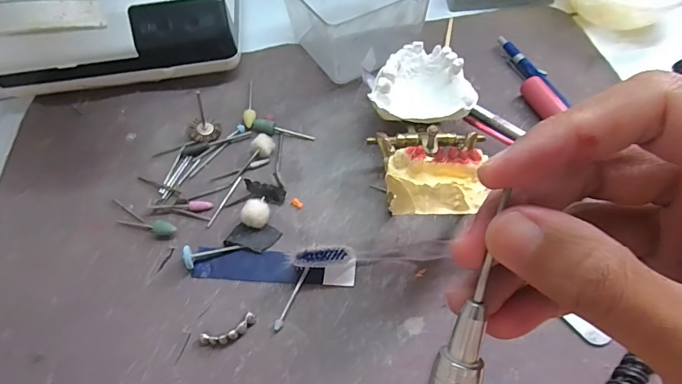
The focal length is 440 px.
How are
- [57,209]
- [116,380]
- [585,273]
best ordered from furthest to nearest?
[57,209]
[116,380]
[585,273]

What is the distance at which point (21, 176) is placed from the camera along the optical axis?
1.082 ft

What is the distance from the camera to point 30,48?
0.335m

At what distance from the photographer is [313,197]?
311 mm

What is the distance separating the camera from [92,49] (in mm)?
339

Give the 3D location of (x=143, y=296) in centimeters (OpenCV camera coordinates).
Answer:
(-12.4, 6.5, 27.6)

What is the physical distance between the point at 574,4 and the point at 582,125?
0.369 metres

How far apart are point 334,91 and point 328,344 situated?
20.5 centimetres

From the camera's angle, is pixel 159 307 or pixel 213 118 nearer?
pixel 159 307

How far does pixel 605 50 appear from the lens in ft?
1.241

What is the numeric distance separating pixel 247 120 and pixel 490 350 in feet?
0.765

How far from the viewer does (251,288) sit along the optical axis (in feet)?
0.904

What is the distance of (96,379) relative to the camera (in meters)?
0.251

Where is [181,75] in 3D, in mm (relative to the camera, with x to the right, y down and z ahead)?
(-134, -97, 370)

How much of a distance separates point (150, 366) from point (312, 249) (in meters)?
0.113

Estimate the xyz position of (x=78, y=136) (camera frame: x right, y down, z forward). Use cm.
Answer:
(-20.9, -4.4, 35.0)

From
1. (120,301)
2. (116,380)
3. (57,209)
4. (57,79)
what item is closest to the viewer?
(116,380)

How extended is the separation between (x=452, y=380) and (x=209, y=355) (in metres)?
0.171

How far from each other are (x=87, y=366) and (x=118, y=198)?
0.116 meters

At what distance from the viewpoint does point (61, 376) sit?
25.3 centimetres

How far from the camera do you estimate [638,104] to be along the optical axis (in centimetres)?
10.5

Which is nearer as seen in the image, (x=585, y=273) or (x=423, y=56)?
(x=585, y=273)

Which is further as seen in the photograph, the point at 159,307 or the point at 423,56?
the point at 423,56
